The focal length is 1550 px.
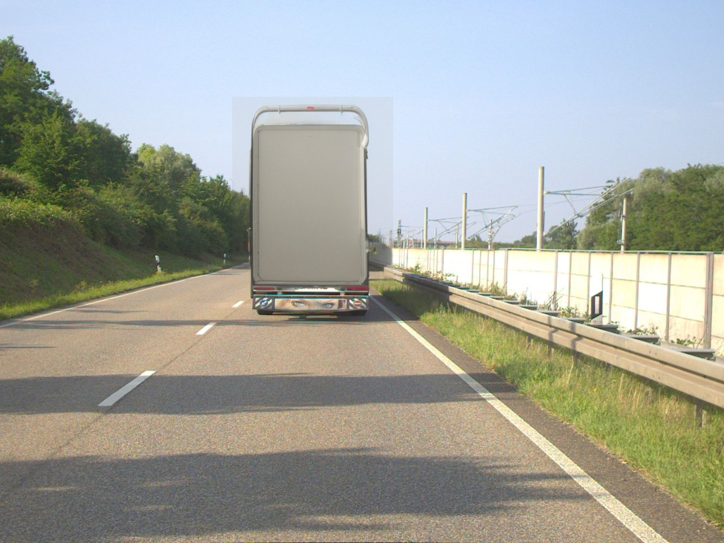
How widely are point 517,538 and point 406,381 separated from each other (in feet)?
31.2

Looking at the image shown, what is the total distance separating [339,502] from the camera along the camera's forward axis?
30.4 ft

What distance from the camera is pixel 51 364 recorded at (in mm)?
19446

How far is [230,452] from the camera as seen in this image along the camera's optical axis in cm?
1143

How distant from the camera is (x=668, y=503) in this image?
368 inches

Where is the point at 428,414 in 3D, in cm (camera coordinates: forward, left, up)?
(1416, -61, -130)

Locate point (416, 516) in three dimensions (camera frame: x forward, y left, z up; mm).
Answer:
(8832, -309, -1385)

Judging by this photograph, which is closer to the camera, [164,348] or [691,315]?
[164,348]

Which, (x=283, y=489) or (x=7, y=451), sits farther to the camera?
(x=7, y=451)

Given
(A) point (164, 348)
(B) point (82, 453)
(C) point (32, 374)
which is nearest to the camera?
(B) point (82, 453)

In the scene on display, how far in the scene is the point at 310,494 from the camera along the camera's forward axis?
9.56 meters

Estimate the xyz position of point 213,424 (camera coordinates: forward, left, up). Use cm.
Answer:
(1332, 127, -130)

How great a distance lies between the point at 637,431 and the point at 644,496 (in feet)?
7.47

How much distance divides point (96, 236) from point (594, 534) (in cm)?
6638

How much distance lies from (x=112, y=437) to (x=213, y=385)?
182 inches

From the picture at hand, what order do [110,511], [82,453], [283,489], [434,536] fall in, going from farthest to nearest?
[82,453] → [283,489] → [110,511] → [434,536]

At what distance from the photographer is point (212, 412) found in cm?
1419

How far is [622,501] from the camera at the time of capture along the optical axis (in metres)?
9.46

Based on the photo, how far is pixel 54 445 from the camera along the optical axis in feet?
38.6

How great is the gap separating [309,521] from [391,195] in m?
21.6

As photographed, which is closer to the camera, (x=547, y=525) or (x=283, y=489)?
(x=547, y=525)

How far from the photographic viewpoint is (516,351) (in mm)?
20845

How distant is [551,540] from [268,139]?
73.0ft
